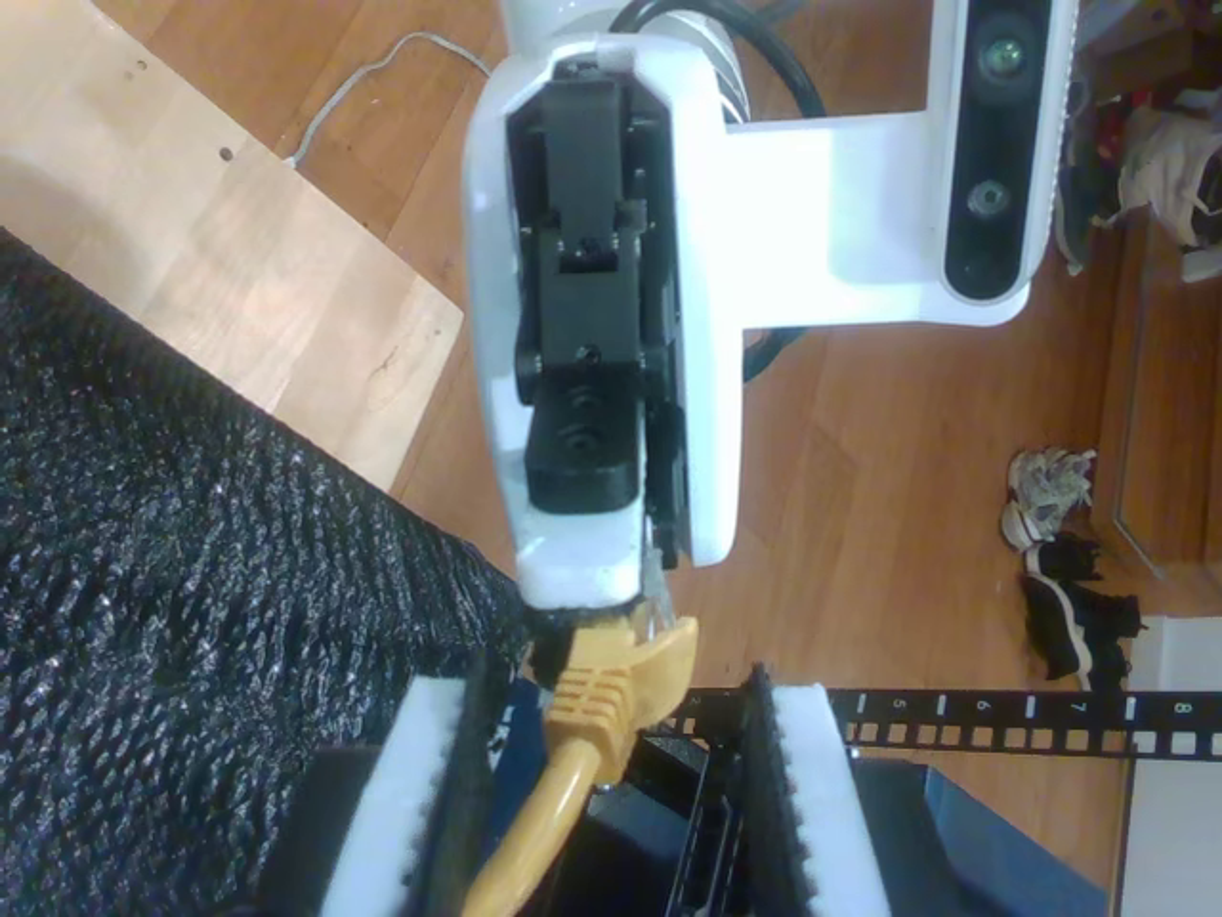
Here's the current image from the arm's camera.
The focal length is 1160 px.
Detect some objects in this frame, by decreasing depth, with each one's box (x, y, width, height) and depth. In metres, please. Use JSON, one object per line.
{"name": "black shoe", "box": [1023, 533, 79, 48], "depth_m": 3.495}
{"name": "black shoe", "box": [1020, 573, 74, 117], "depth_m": 3.408}
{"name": "white sneaker", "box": [1001, 449, 95, 103], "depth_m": 3.402}
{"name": "black bubble wrap", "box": [0, 229, 523, 686], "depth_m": 0.532}
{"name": "black ruler strip", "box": [829, 690, 393, 70], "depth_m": 0.506}

